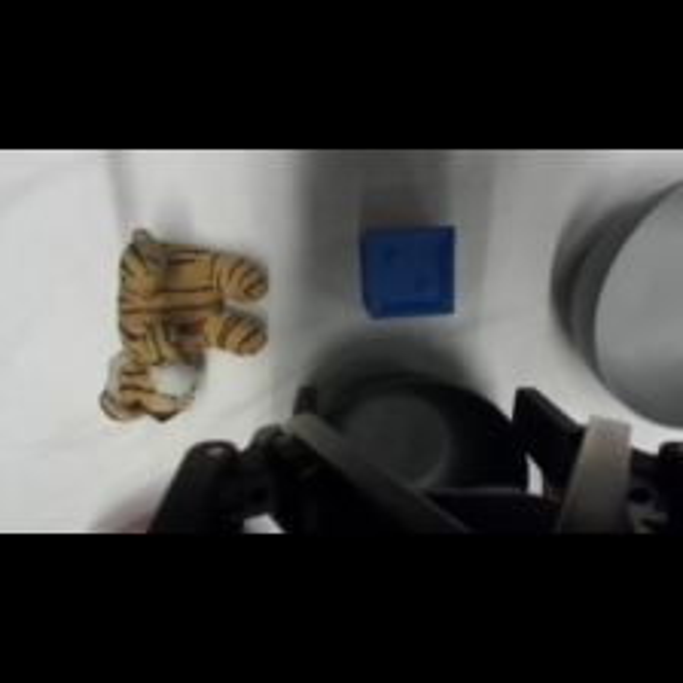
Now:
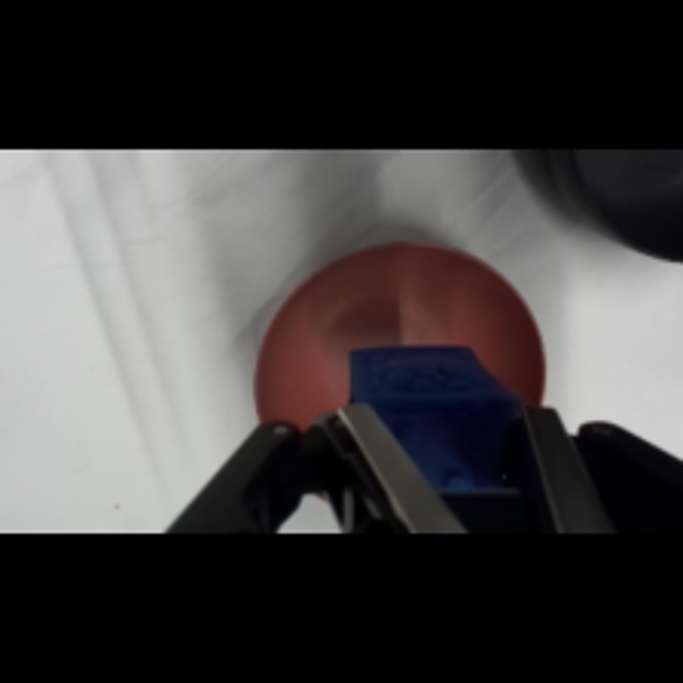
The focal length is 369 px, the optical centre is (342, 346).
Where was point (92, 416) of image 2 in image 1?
out of view
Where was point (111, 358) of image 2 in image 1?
out of view
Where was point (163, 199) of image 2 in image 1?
[20, 442]
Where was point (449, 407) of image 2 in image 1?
moved
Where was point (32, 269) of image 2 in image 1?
out of view
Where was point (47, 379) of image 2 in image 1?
out of view
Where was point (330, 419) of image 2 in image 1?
on the gripper
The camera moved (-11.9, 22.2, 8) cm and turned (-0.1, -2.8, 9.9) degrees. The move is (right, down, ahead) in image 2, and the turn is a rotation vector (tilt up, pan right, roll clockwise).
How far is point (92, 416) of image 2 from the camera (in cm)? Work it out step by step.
In image 1: out of view, so can't triangulate
Depth ≈ 28.1 cm
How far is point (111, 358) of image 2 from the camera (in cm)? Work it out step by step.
In image 1: out of view, so can't triangulate
Depth ≈ 27.0 cm
